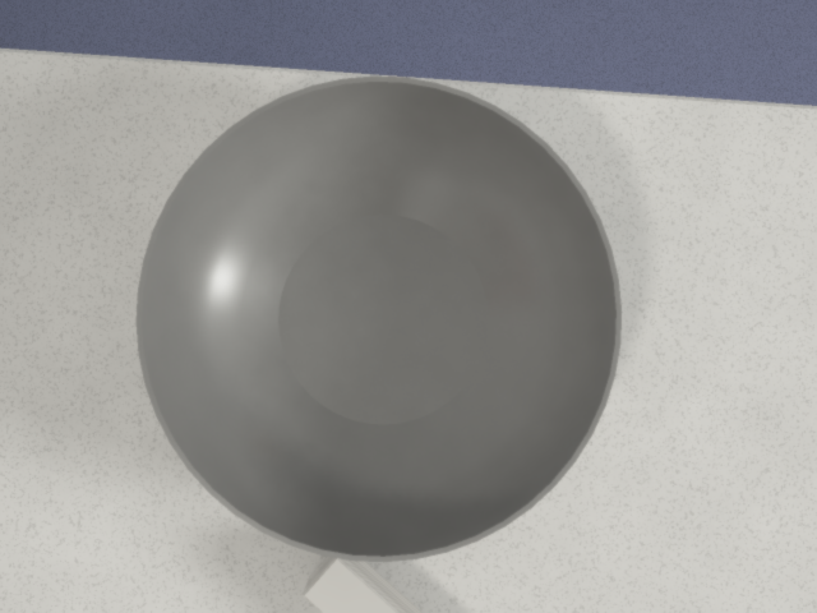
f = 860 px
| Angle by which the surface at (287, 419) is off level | 30° |
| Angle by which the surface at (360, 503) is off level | 45° |
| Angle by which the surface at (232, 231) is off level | 43° |
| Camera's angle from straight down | 2° |
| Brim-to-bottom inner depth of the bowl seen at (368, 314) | 52 millimetres |
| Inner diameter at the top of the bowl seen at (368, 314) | 166 millimetres |
